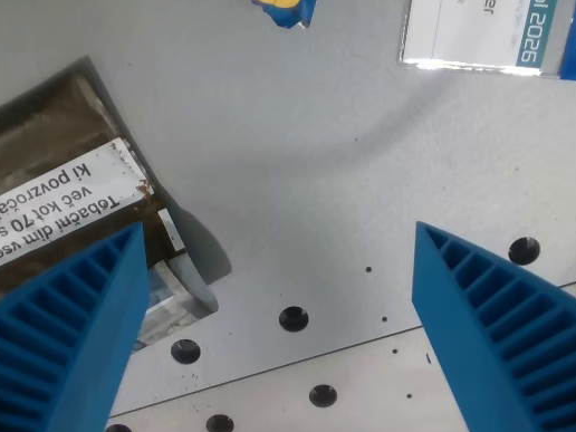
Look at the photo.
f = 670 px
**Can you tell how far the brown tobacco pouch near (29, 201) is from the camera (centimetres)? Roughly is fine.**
Depth: 37 cm.

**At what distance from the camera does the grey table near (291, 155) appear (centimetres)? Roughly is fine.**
It's about 37 cm away.

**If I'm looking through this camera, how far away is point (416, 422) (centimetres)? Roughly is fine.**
Close to 44 cm.

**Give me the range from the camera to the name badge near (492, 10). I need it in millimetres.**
Depth: 341 mm.

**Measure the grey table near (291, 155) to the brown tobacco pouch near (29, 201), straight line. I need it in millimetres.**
I'd say 147 mm.

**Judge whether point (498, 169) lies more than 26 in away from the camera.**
No.

